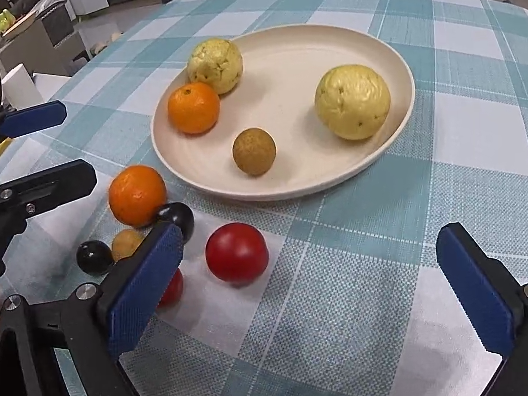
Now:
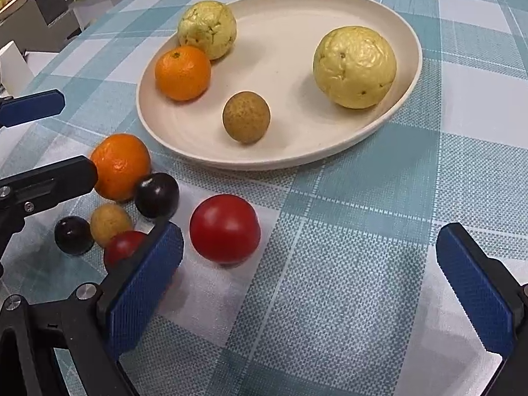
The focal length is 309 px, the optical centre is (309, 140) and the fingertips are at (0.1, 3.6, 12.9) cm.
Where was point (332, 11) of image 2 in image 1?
[331, 45]
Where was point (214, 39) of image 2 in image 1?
[222, 76]
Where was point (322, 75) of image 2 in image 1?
[323, 109]
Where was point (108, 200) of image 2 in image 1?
[127, 226]
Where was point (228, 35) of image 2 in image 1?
[235, 71]
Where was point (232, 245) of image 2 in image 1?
[243, 267]
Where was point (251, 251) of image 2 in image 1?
[260, 272]
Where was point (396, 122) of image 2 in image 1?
[391, 153]
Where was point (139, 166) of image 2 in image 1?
[156, 196]
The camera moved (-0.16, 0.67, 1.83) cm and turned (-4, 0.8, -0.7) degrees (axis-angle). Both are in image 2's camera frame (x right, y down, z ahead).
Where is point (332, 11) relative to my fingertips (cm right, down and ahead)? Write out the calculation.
Match in image 1: (331, 45)
Lens distortion: too large to triangulate
Estimated depth: about 26.8 cm
Right of the camera: about 2.1 cm
Down from the camera: about -12.0 cm
From the fingertips = (right, down, depth) - fingertips = (2.1, -12.0, 26.8) - (0.1, 3.6, 12.9) = (2.0, -15.6, 13.9) cm
Between the fingers? no
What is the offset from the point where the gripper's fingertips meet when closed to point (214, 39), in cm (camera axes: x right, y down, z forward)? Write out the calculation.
Match in image 1: (222, 76)
Lens distortion: too large to triangulate
Estimated depth: about 22.2 cm
Right of the camera: about -7.4 cm
Down from the camera: about -7.8 cm
From the fingertips = (right, down, depth) - fingertips = (-7.4, -7.8, 22.2) - (0.1, 3.6, 12.9) = (-7.5, -11.4, 9.3) cm
Between the fingers? no
